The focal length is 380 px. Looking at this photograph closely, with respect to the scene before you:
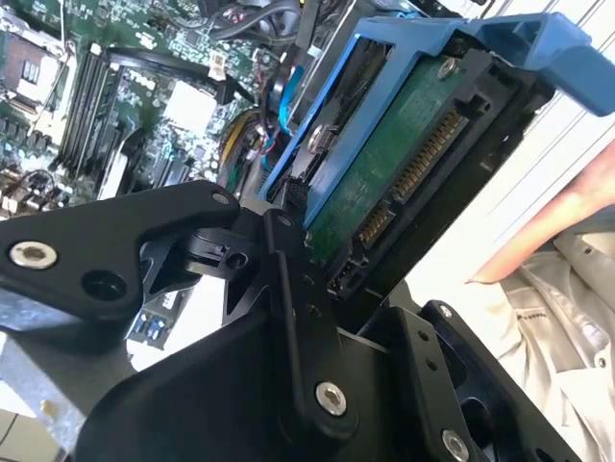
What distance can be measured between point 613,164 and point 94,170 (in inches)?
26.90

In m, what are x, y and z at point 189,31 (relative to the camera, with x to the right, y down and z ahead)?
(-0.114, -0.195, 0.371)

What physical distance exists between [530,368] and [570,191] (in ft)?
0.899

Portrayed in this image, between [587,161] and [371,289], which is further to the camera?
[587,161]

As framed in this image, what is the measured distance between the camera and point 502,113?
0.277 feet

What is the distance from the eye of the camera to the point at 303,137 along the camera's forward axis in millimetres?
174

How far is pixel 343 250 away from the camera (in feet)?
0.355

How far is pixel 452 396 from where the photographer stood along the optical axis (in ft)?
0.260

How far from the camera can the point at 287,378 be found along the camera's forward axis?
6.5 centimetres

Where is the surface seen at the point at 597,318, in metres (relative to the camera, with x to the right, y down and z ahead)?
(0.462, 0.140, 0.598)

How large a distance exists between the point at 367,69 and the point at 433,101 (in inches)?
2.23

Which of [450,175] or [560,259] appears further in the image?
[560,259]

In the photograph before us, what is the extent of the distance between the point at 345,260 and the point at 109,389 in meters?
0.065

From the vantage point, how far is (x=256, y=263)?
0.107 metres

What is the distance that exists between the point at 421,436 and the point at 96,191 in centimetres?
46.6

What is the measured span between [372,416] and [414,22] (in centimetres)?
11.4

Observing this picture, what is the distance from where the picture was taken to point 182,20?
0.367 meters

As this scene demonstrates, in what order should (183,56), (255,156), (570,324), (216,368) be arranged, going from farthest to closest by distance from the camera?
1. (570,324)
2. (255,156)
3. (183,56)
4. (216,368)

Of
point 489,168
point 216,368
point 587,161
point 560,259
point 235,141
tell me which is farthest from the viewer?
point 560,259

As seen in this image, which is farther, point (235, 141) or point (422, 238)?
point (235, 141)

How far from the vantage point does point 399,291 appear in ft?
0.384

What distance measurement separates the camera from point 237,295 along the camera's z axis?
107mm

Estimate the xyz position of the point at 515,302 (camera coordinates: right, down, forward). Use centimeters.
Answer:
(36.3, 12.6, 65.5)
